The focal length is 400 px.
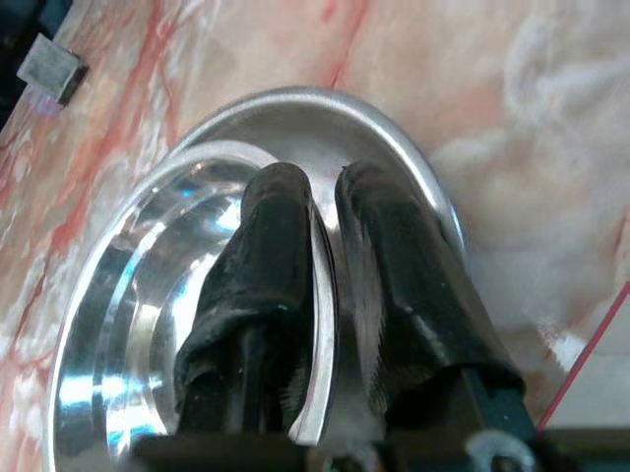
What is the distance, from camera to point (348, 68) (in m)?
0.178

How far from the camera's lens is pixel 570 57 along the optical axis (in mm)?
120

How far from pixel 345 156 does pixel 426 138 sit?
0.101ft

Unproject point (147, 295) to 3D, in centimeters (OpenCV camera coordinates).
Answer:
(-7.6, 2.9, 17.9)

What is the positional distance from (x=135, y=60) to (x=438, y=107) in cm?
33.2

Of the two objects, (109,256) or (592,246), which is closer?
(592,246)

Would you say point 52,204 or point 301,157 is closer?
point 301,157

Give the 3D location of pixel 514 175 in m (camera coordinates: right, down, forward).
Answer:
(0.060, -0.017, 0.119)

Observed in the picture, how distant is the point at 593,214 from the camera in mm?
103

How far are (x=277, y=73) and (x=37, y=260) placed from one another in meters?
0.301

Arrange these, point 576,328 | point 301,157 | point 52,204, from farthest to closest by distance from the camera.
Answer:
point 52,204, point 301,157, point 576,328

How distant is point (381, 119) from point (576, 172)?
0.059 m

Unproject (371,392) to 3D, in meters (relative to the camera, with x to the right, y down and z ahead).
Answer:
(0.011, 0.031, 0.077)

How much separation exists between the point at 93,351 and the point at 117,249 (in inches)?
1.77

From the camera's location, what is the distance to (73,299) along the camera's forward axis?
0.566ft

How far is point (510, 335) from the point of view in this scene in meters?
0.105

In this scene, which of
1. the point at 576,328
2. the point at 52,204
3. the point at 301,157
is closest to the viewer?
the point at 576,328

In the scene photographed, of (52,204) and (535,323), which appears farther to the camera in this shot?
(52,204)

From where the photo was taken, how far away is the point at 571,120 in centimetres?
11.4

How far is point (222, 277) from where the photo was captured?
6.4cm

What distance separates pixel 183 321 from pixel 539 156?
147 millimetres

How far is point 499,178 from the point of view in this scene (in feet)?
0.398

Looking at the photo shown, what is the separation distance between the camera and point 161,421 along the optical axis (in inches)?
6.36
